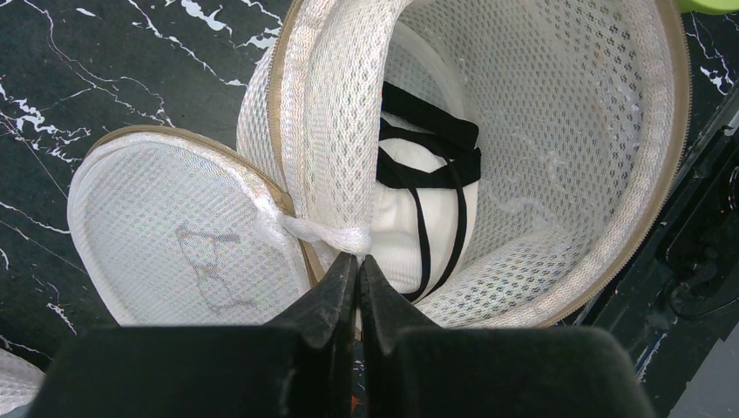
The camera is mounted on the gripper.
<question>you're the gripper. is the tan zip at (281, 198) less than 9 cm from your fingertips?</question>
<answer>yes</answer>
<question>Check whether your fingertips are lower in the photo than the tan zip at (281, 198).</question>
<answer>yes</answer>
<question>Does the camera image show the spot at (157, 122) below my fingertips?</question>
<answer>no</answer>
